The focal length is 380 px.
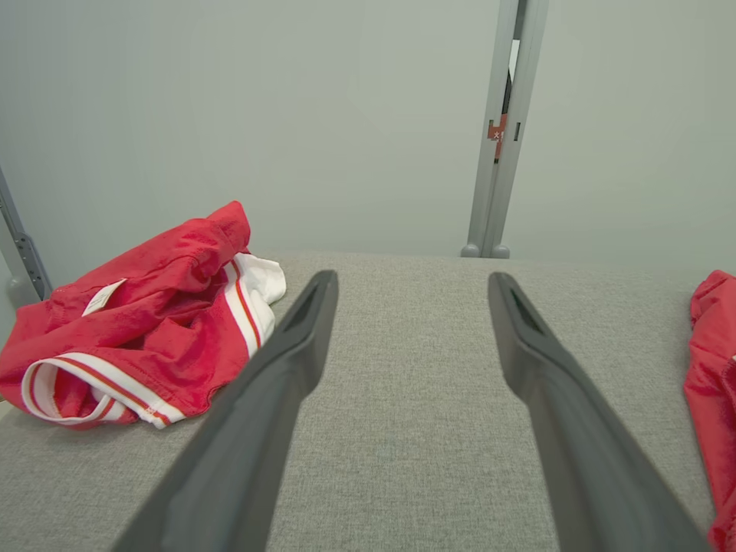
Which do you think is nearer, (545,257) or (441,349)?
(441,349)

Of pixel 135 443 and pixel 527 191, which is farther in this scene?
pixel 527 191

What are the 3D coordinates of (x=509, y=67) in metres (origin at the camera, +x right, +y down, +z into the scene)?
(0.253, -0.373, 0.635)

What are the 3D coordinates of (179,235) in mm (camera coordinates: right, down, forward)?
(-144, -31, 297)

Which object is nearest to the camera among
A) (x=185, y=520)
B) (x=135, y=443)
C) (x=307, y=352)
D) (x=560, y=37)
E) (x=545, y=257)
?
(x=185, y=520)

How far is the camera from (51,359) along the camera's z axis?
235mm

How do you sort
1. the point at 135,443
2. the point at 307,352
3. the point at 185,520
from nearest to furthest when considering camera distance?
1. the point at 185,520
2. the point at 307,352
3. the point at 135,443

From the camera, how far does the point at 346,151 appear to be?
0.718 metres

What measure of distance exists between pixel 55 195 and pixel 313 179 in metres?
0.536

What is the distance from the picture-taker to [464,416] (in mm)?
249

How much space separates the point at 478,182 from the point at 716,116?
472 millimetres

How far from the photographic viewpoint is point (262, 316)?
31.5cm

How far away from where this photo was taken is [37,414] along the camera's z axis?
229 millimetres

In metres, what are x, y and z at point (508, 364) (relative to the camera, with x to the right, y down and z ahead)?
(0.032, 0.020, 0.083)

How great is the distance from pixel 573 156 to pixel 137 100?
2.720 ft

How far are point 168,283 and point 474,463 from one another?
236mm

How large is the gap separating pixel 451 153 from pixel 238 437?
72.1cm

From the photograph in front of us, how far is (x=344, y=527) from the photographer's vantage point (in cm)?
19.7

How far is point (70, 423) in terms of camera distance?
235mm

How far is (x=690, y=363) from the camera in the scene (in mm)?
267

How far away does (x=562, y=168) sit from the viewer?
0.710m

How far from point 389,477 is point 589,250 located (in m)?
0.766

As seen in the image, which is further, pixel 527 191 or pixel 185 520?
pixel 527 191
